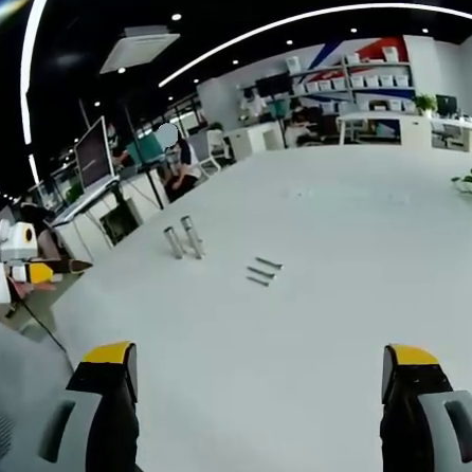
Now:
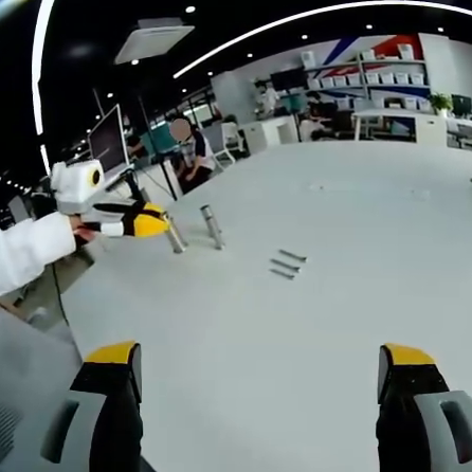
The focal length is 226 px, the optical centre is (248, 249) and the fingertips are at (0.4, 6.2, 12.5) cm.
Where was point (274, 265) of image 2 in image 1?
[250, 273]
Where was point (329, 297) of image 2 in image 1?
[303, 303]
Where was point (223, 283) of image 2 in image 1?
[202, 291]
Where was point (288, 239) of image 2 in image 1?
[265, 246]
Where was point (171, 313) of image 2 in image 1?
[155, 321]
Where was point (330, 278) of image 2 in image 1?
[305, 284]
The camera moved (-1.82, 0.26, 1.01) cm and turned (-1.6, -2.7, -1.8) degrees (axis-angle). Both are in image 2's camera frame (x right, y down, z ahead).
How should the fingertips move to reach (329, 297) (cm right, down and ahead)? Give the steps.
Same point in image 1: (303, 303)
Lens distortion: too large to triangulate
Depth ~ 25.0 cm
Right of the camera ~ 9.6 cm
Down from the camera ~ 5.8 cm
Offset = (right, down, depth) - fingertips = (9.6, 5.8, 25.0) - (0.4, 6.2, 12.5) = (9.2, -0.4, 12.5) cm
Between the fingers? no
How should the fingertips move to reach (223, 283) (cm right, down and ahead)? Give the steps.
Same point in image 1: (202, 291)
Lens distortion: too large to triangulate
Depth ~ 32.7 cm
Right of the camera = (x - centre x) * depth / focal length = (223 - 248) * 32.7 / 226 = -3.6 cm
Down from the camera = (y - centre y) * depth / focal length = (283 - 249) * 32.7 / 226 = 4.9 cm
Offset = (right, down, depth) - fingertips = (-3.6, 4.9, 32.7) - (0.4, 6.2, 12.5) = (-4.0, -1.3, 20.2) cm
Between the fingers? no
